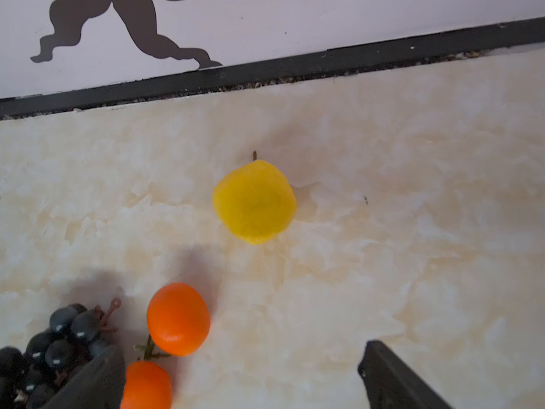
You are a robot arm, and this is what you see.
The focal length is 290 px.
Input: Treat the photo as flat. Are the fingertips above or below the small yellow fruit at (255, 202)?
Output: below
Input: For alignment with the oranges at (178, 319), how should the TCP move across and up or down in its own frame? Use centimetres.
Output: left: 4.3 centimetres; down: 5.9 centimetres
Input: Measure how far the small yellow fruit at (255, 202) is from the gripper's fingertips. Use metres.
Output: about 0.097 metres
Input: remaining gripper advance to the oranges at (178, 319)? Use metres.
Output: about 0.069 metres
